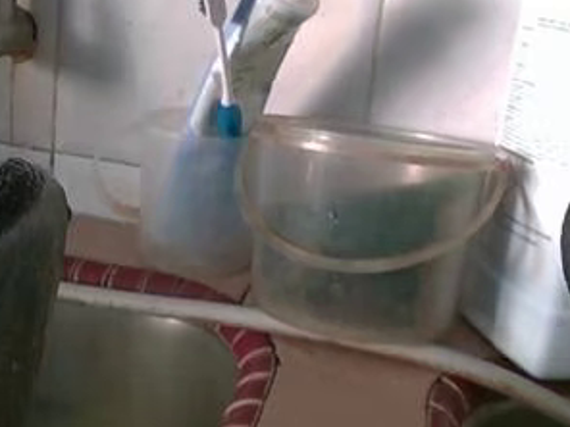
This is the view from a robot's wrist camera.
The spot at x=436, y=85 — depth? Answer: 428mm.
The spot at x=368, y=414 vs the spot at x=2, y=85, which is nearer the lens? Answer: The spot at x=368, y=414.
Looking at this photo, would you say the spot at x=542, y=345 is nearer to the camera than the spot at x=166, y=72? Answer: Yes.
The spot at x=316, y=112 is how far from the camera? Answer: 443mm.
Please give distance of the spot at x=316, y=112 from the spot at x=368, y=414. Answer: 188mm.
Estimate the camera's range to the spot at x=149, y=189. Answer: 410mm.
